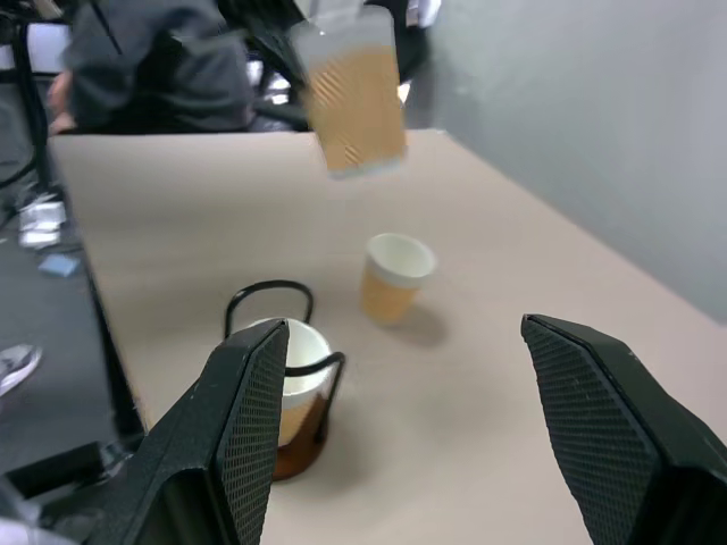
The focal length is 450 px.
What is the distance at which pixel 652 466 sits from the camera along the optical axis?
0.061 m

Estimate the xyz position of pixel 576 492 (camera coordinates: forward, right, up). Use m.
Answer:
(0.082, 0.041, -0.040)

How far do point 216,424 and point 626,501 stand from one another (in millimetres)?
61

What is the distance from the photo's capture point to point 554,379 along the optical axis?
0.091 metres

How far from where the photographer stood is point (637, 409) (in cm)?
6.6

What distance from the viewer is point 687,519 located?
0.199 feet

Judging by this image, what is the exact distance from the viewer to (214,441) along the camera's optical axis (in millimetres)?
62

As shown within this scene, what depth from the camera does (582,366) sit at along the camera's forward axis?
0.078 m

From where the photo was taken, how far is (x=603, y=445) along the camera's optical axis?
72 mm

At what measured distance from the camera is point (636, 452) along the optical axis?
0.064 meters

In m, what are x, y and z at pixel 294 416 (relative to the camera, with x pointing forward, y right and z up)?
(0.306, -0.039, -0.097)

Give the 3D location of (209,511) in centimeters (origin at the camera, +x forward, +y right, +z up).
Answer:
(6.2, -2.0, -3.3)

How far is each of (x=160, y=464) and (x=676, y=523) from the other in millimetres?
71

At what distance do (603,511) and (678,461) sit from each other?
0.064ft

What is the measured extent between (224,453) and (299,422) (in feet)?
0.910

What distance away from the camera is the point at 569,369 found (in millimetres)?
84
